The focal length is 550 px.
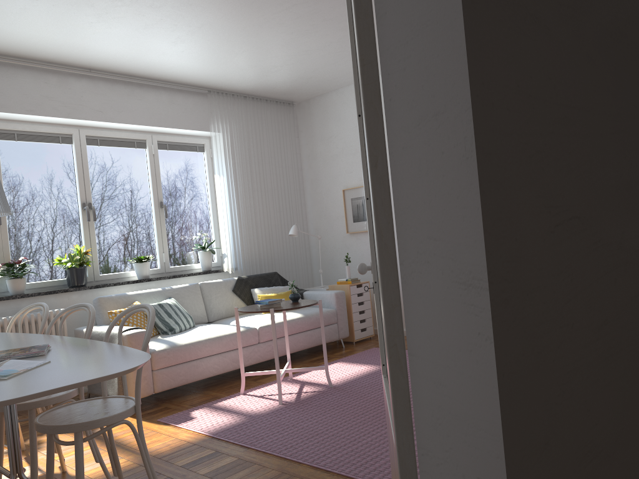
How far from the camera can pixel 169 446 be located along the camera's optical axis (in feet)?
10.8

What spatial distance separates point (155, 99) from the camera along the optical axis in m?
5.60

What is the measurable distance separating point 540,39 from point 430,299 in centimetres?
35

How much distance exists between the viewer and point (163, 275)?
5796mm

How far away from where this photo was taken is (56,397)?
2.62m

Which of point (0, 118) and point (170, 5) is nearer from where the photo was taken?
point (170, 5)

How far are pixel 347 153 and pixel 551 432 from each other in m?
6.06

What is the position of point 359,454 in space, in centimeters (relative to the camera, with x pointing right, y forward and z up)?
(21, 286, -106)

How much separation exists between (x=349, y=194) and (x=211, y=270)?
1.84 meters

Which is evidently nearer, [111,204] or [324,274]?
[111,204]

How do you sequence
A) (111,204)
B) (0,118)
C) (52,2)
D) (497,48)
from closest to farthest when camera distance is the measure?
(497,48) → (52,2) → (0,118) → (111,204)

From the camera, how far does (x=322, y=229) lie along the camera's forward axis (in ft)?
22.6

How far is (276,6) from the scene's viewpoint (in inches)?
163

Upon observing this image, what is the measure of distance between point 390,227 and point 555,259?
0.21 meters

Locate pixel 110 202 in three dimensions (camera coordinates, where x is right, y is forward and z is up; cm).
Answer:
(-206, 546, 46)

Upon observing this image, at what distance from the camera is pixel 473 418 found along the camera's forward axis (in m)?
0.55

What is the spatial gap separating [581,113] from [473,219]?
1.10 feet

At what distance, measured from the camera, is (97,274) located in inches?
208

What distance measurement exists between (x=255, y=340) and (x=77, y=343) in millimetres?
2456

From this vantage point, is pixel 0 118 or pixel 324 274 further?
pixel 324 274

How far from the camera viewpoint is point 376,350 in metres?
5.42

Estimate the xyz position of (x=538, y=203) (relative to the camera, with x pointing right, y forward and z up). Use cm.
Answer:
(25, 62, 5)

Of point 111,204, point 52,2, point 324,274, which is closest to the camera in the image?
point 52,2
